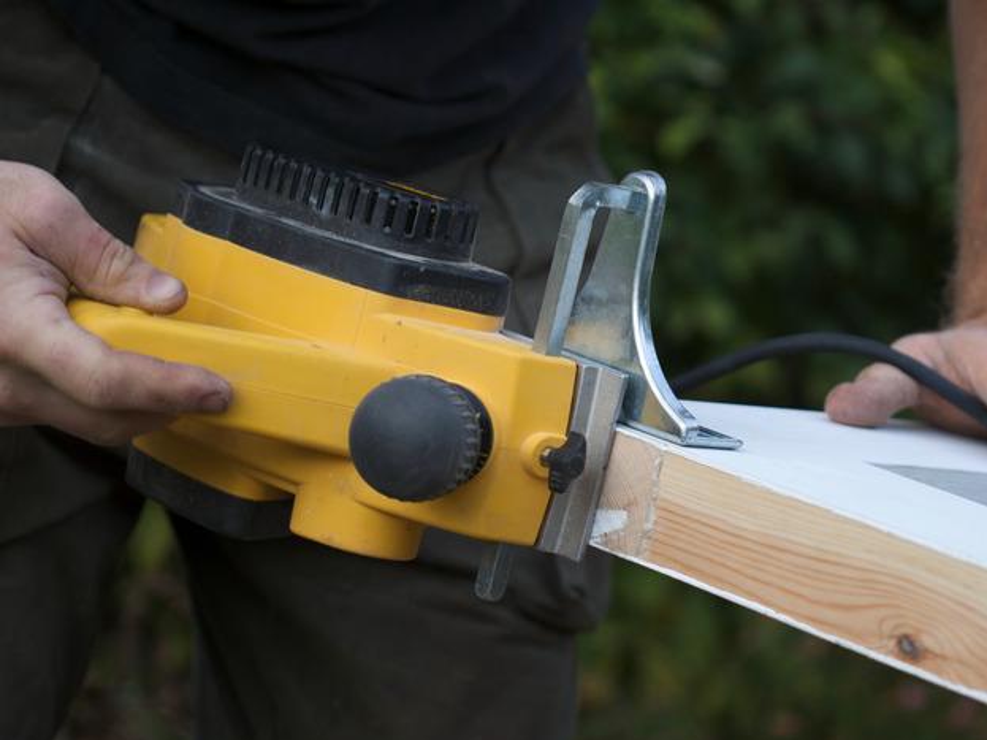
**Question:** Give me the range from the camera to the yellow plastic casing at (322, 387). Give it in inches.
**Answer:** Roughly 47.3 in

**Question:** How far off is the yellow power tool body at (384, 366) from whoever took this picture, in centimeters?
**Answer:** Roughly 120.5 cm

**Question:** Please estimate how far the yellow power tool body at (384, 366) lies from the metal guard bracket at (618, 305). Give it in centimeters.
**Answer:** Roughly 12.0 cm

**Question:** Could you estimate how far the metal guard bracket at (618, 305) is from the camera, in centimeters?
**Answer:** Roughly 123.3 cm

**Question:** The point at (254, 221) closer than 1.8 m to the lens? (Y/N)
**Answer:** Y

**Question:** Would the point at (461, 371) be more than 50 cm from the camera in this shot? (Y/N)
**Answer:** Y

